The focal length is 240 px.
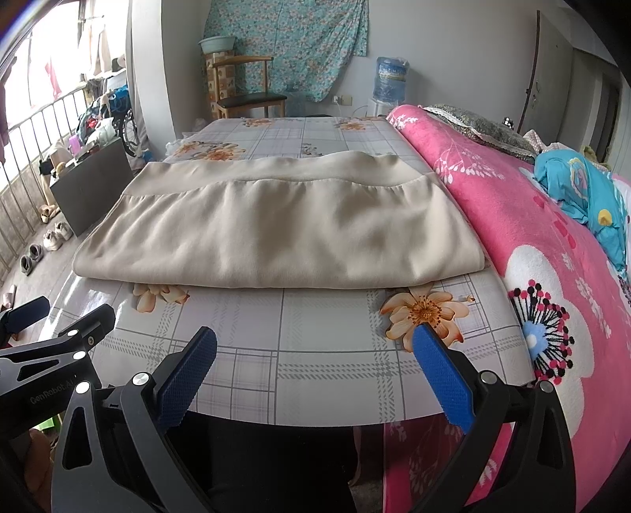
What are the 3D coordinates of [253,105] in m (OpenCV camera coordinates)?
(-0.356, -0.940, 1.216)

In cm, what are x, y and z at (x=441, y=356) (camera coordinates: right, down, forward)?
(4.9, 3.6, 7.8)

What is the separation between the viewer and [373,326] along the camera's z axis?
20.7 cm

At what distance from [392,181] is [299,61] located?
6.200ft

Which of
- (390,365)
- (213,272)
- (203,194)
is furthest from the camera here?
(203,194)

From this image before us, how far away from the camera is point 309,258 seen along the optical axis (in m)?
0.226

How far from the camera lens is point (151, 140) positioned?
55.22 inches

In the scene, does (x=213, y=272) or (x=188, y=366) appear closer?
(x=188, y=366)

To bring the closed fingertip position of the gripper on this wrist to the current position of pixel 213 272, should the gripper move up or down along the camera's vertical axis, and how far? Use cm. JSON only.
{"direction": "up", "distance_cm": 2.6}

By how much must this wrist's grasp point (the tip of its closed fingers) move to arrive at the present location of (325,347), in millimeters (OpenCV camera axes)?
(9, 35, 63)

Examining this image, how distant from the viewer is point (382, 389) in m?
0.167

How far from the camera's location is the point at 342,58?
142.2cm

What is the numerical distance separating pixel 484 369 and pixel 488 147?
0.718m

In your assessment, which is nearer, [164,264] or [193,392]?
[193,392]

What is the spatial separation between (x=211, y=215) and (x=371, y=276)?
18.0 centimetres

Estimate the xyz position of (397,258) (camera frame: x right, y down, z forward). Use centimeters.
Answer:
(8.6, -0.3, 23.6)

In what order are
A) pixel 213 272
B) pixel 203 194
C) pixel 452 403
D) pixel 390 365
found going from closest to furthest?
pixel 452 403 < pixel 390 365 < pixel 213 272 < pixel 203 194

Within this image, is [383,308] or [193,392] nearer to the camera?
[193,392]

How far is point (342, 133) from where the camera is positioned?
55.5 centimetres

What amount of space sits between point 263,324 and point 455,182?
0.411 m

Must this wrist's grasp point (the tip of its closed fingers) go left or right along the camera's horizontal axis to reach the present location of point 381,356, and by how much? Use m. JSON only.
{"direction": "right", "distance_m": 0.056}

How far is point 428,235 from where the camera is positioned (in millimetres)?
256

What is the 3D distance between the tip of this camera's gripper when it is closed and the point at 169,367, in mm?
79

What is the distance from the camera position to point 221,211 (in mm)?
248

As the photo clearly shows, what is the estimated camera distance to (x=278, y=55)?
142.6cm

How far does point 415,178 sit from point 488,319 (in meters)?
0.225

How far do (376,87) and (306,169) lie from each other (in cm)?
178.5
